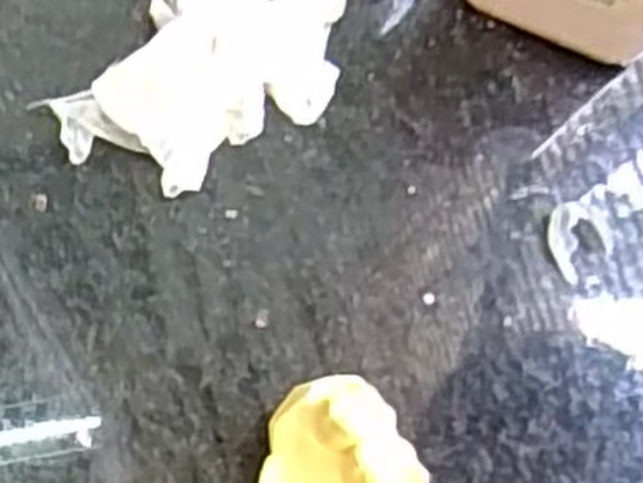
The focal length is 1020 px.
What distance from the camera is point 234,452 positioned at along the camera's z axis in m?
0.190

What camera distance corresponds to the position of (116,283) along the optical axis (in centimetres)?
19.4

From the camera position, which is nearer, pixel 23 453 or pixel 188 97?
pixel 23 453

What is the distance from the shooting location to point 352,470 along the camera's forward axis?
170mm

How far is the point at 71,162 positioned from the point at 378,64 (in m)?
0.066

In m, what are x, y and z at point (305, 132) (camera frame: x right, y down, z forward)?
(-0.004, -0.022, 0.215)

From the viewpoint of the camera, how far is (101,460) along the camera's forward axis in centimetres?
18.3

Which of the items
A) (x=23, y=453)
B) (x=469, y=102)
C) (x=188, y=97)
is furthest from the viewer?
(x=469, y=102)

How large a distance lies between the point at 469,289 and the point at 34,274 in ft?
0.275

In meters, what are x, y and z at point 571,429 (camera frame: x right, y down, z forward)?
(0.045, 0.035, 0.207)

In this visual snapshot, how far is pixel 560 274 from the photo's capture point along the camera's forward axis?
217 mm

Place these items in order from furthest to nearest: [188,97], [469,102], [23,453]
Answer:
[469,102]
[188,97]
[23,453]

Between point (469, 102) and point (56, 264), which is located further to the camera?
point (469, 102)

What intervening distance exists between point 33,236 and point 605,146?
0.379 feet

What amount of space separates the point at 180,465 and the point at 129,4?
0.096 m

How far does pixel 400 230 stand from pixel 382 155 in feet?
0.052

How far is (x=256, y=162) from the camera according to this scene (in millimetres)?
210

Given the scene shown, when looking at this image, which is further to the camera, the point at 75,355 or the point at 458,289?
the point at 458,289

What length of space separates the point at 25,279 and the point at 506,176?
3.85 inches

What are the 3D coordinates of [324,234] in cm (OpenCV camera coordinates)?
(0.0, -0.1, 20.8)

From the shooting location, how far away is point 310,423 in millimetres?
174

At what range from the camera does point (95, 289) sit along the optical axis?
0.633 ft

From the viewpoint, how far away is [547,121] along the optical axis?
0.746 ft
